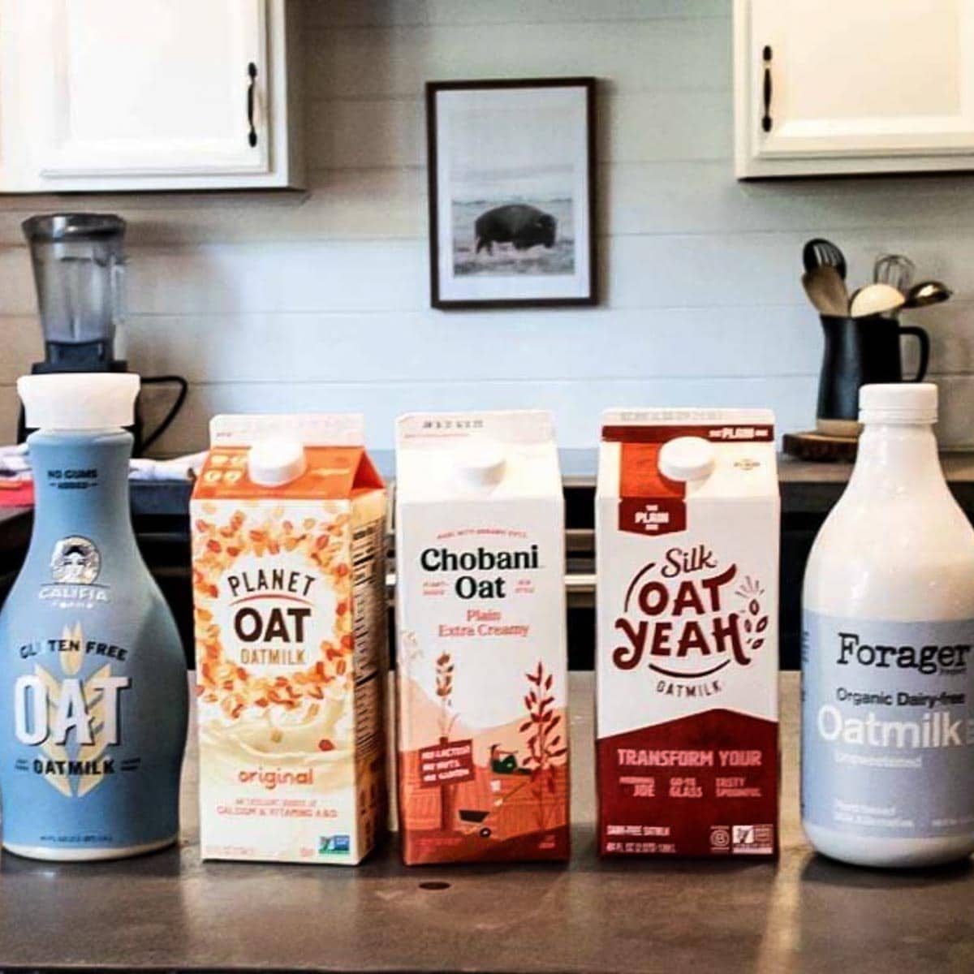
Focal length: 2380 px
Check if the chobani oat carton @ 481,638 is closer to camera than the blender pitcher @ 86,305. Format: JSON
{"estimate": true}
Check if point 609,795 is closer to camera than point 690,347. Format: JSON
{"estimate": true}
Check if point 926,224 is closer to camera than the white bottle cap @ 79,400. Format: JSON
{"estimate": false}
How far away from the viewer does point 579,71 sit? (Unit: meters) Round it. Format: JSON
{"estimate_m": 2.9}
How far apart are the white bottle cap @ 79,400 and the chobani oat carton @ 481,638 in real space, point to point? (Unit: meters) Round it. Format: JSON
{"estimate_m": 0.3}
